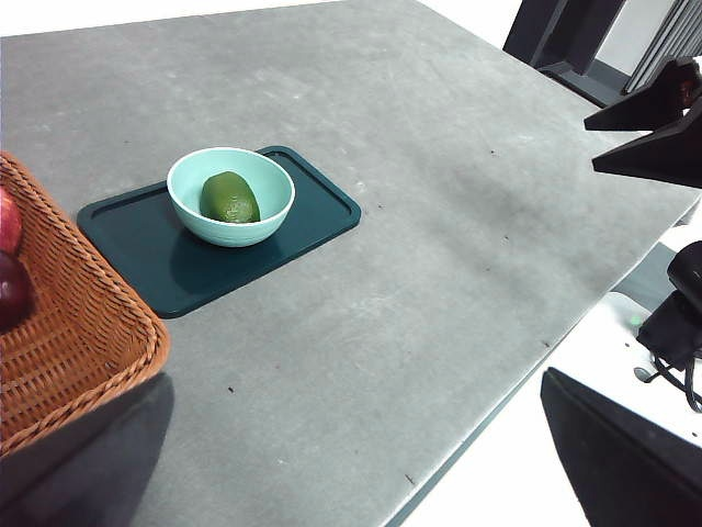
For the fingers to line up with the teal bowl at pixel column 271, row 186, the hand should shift 9.6 centimeters left.
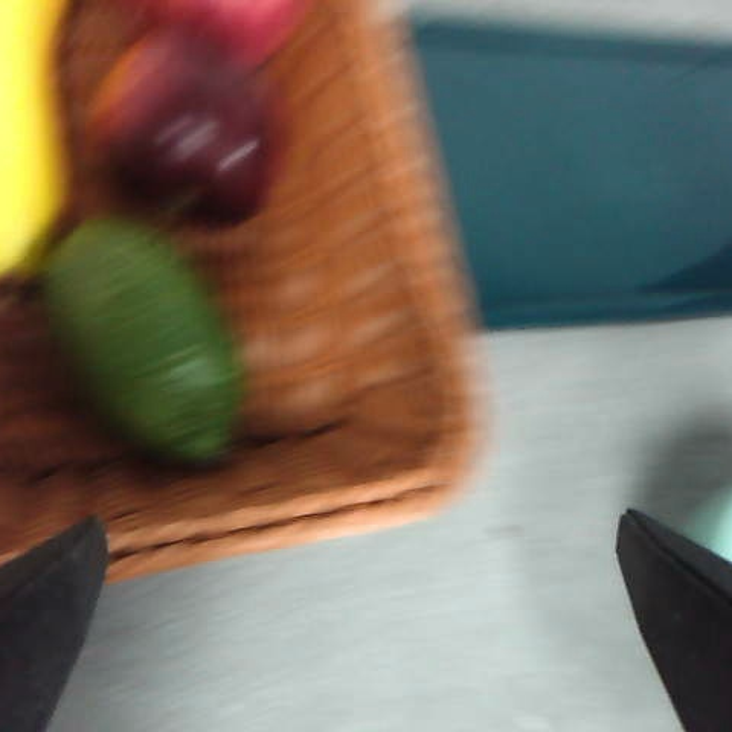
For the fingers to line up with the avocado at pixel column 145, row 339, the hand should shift 7.1 centimeters left.
